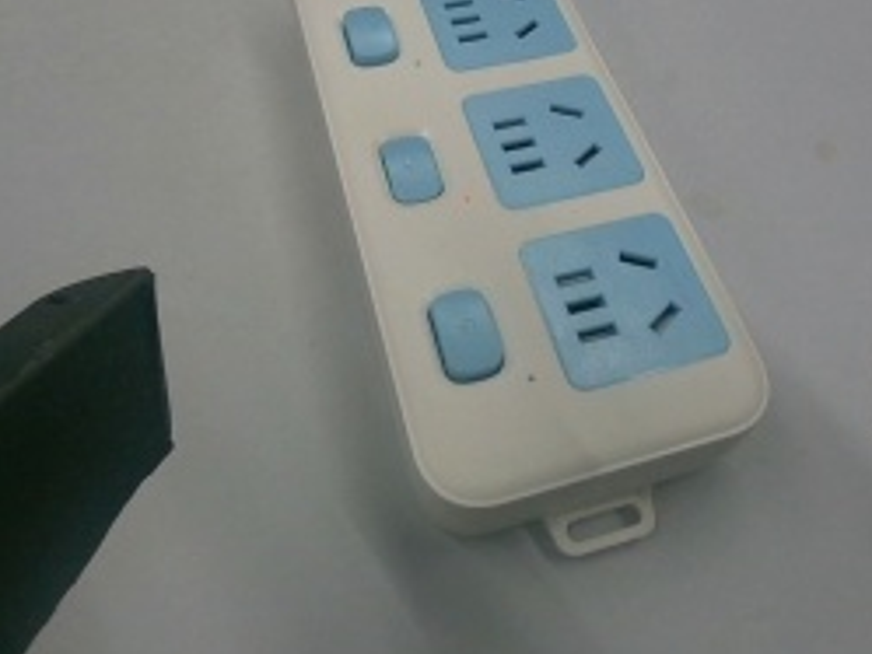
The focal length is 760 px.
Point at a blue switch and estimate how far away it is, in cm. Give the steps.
Position in the image: (460, 320)
Endpoints: (453, 290), (478, 378)
Apparent size = √((478 - 453)² + (378 - 290)²) = 91 px
Real size ≈ 1.8 cm
Depth = focal length × real size / apparent size = 760 × 1.8 / 91 = 15.0 cm
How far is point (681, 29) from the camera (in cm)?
23.5
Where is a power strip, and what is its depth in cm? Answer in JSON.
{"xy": [579, 379], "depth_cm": 14.3}
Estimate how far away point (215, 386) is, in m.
0.170
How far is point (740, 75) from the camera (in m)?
0.225
